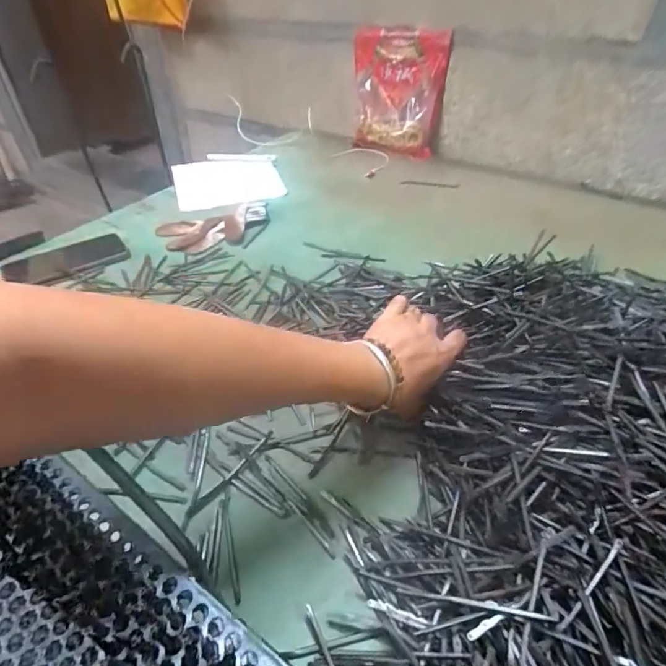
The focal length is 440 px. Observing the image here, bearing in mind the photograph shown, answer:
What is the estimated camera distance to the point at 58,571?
0.824 ft

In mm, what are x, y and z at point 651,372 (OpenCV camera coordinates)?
(275, 34, 383)

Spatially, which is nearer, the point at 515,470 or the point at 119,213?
the point at 515,470

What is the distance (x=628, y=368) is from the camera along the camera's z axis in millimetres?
377

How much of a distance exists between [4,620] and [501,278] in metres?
0.508

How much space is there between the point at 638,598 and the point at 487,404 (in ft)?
0.511

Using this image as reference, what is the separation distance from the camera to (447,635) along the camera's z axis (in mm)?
277

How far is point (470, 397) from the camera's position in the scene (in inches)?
14.99

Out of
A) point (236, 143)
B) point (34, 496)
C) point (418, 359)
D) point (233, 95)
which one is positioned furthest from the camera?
point (236, 143)

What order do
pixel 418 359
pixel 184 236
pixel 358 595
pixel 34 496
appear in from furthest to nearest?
pixel 184 236 > pixel 418 359 > pixel 358 595 > pixel 34 496

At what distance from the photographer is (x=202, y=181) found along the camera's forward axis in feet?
3.070

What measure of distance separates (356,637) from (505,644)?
0.309 feet

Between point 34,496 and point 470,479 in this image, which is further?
point 470,479

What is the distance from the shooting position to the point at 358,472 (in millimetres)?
391

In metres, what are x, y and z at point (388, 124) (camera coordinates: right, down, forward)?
(0.118, -0.445, 0.950)

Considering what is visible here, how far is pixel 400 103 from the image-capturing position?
3.054 feet

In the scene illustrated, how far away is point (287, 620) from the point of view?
1.008 feet

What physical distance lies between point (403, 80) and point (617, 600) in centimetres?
94.7

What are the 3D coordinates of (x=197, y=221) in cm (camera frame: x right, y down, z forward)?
(-22.4, -18.4, 73.1)

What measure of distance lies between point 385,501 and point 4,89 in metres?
2.748

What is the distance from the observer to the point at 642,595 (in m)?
0.286

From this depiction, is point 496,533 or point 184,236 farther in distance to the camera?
point 184,236

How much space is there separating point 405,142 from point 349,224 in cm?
31.0
